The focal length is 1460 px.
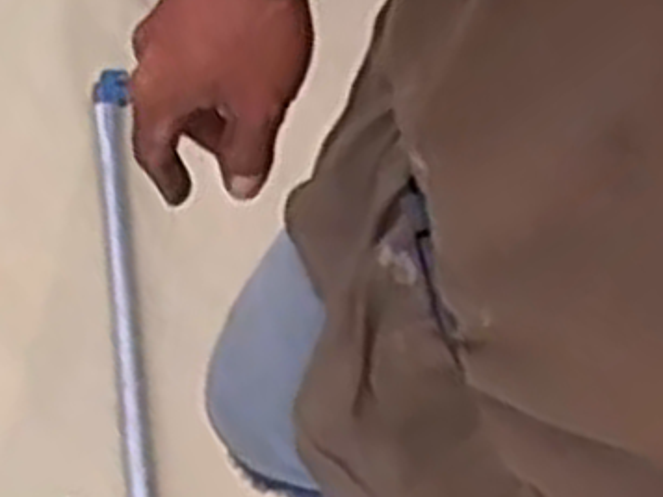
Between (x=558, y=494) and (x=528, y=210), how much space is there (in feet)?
0.320

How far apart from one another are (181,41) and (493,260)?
26.0 cm

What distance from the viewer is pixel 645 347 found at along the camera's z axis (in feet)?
1.116

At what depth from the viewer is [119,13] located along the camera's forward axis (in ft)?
6.840

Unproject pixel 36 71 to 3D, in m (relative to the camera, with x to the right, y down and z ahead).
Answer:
(-0.405, -0.243, 1.987)

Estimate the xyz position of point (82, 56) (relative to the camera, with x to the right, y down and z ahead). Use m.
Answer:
(-0.346, -0.267, 2.015)

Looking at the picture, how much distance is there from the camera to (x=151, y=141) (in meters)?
0.649

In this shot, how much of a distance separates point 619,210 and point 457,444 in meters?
0.195

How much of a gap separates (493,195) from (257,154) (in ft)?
0.925

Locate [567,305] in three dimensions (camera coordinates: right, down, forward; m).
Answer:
(0.058, 0.014, 0.363)

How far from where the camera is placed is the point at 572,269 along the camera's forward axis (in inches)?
13.97

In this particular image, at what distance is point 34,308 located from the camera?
1.744 m

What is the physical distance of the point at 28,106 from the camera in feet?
6.364

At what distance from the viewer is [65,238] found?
1818 millimetres

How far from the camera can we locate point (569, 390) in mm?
382

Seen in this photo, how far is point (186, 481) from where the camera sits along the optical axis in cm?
144.5

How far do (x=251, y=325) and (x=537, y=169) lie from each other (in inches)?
22.04
